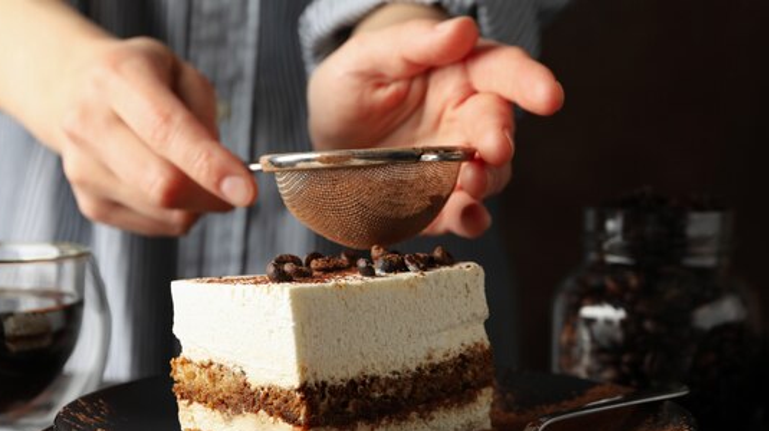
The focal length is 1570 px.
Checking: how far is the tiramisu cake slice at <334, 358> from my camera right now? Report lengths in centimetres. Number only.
52.5
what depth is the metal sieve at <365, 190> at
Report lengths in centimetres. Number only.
57.4
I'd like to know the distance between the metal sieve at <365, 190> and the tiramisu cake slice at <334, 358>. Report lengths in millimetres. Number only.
78
